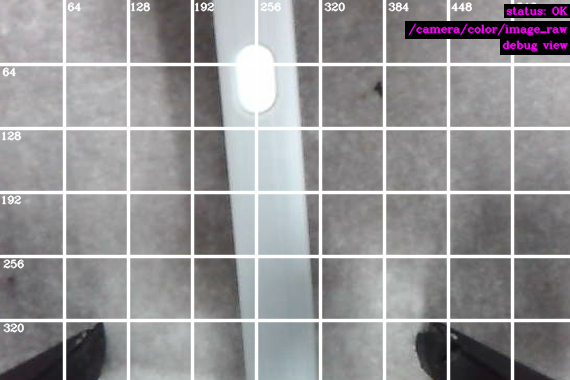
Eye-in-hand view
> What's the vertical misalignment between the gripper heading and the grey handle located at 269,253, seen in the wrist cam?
3.0 cm up.
